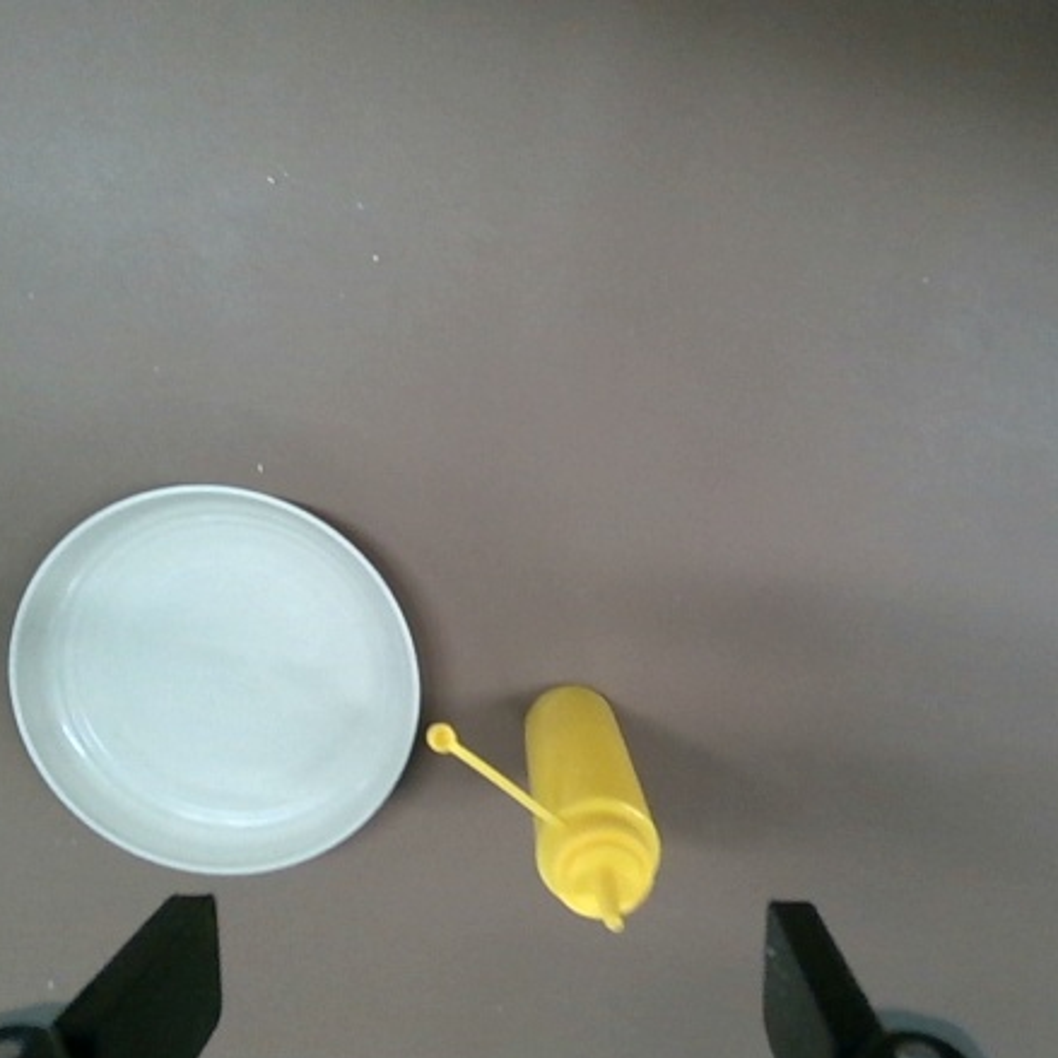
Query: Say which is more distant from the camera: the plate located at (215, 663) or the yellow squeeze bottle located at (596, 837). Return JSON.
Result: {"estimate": "plate"}
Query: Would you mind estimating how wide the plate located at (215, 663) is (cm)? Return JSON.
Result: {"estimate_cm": 19.7}
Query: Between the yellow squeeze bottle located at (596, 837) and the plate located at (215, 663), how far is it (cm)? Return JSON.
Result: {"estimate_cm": 23.3}
